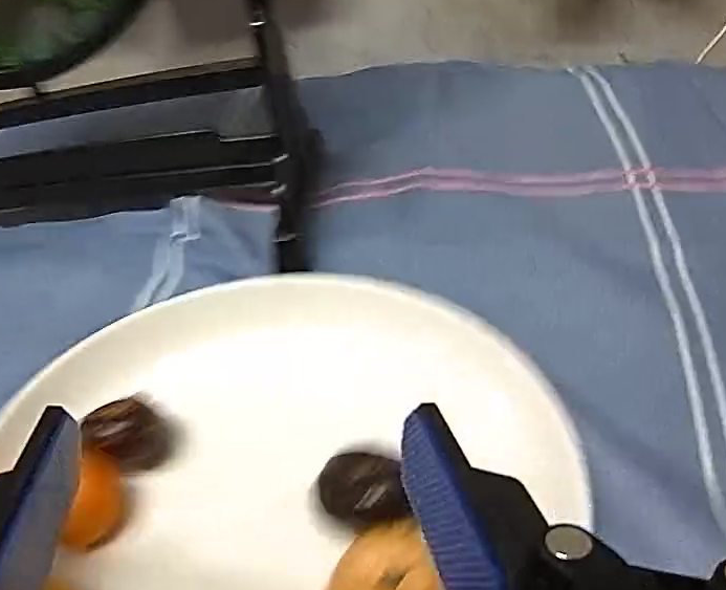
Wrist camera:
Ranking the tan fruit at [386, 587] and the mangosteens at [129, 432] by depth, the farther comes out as the mangosteens.
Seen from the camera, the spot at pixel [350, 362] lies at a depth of 30.0 cm.
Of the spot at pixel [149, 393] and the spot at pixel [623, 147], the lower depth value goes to the spot at pixel [149, 393].
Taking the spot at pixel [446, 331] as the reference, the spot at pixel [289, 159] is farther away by 9.5 cm.
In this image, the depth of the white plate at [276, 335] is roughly 31.3 cm.
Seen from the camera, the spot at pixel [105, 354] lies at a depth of 29.9 cm.
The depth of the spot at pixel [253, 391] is 29.9 cm.
